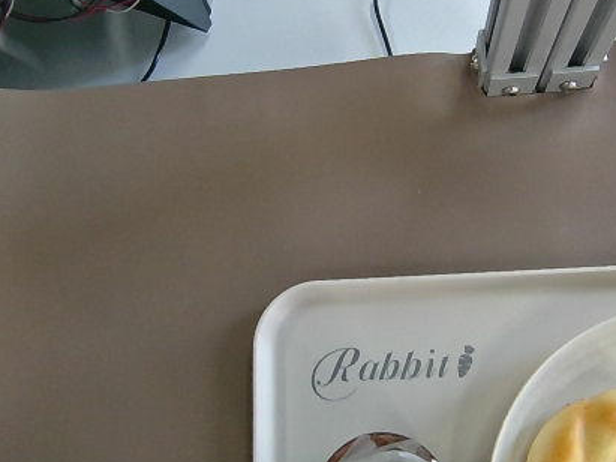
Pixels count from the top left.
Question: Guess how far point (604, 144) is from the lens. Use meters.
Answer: About 0.385 m.

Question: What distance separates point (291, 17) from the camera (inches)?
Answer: About 21.5 in.

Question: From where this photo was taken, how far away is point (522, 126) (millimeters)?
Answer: About 394 mm.

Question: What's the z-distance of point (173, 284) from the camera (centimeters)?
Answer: About 39.7 cm.

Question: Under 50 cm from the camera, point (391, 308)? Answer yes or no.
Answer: Yes.

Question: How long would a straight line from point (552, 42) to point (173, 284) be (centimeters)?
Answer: About 24.3 cm.

